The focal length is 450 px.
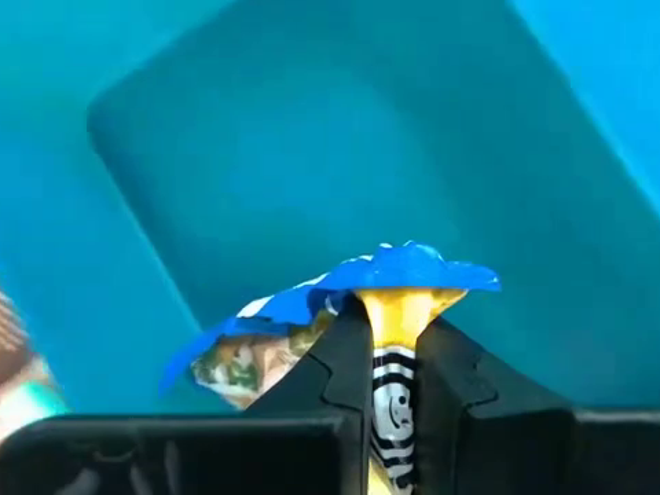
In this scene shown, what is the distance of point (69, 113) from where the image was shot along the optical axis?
17.5 cm

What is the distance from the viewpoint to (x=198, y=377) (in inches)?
5.07

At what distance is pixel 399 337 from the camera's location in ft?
0.28

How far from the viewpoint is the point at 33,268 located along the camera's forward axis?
0.12m

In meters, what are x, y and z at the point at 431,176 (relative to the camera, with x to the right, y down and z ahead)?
(0.038, -0.026, 0.166)

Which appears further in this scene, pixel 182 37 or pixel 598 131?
pixel 182 37

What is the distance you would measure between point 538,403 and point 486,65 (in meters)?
0.14

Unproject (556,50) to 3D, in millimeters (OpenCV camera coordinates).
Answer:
(82, -72, 158)

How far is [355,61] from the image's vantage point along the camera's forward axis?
0.17 meters

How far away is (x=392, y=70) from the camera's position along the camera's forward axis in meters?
0.17

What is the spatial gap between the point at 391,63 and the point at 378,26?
1.5 centimetres

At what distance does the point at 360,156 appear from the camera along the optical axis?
0.17 metres

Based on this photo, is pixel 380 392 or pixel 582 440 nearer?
pixel 582 440

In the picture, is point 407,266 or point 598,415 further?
point 407,266

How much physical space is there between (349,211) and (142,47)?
0.330 feet

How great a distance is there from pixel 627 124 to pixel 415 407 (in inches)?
5.30

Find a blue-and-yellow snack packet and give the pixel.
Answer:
[322, 319]

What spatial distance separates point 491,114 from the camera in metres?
0.16
